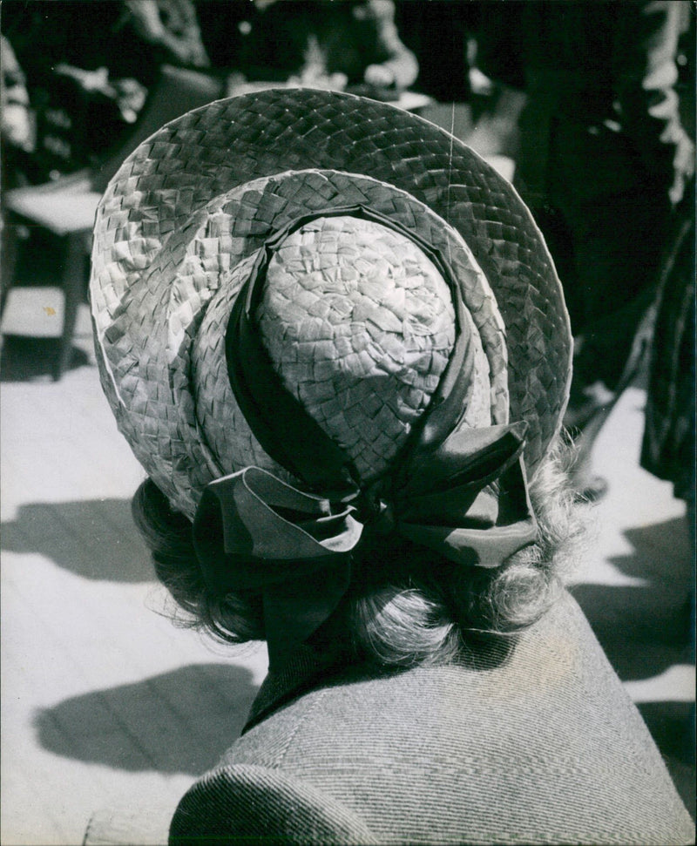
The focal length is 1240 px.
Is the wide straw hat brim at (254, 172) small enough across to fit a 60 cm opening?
Yes.
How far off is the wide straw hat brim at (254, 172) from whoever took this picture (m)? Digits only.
0.902
